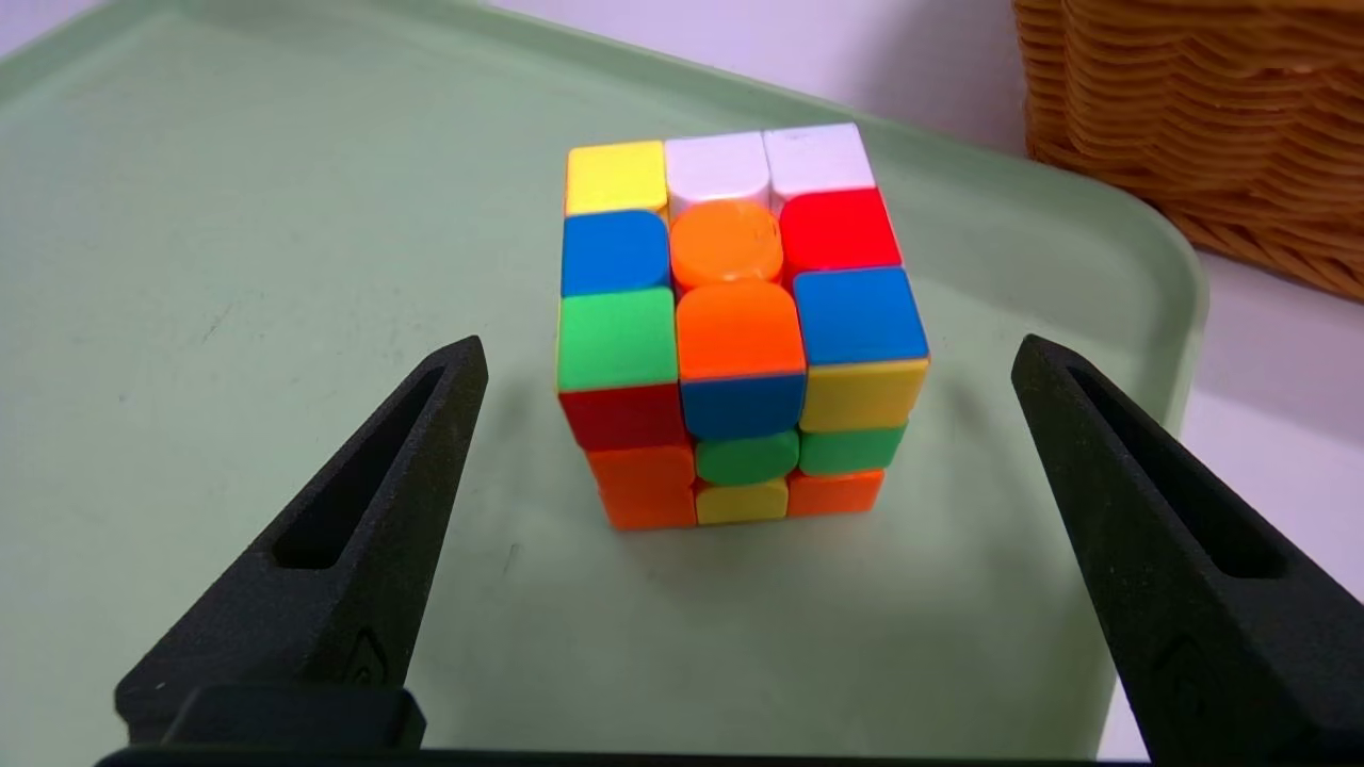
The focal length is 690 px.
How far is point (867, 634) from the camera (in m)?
0.135
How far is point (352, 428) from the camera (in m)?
0.167
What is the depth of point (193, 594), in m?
0.146
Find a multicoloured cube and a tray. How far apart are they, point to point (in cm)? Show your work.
Multicoloured cube: at (746, 344), depth ≈ 10.3 cm
Tray: at (281, 161), depth ≈ 22.5 cm
Gap in the image plane ≈ 15.7 cm
Depth gap = 22.5 - 10.3 = 12.2 cm
Straight-line distance = sqrt(gap in the image plane^2 + depth gap^2) = sqrt(15.7^2 + 12.2^2) = 19.9 cm
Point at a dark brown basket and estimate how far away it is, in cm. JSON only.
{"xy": [1196, 94], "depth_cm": 13.9}
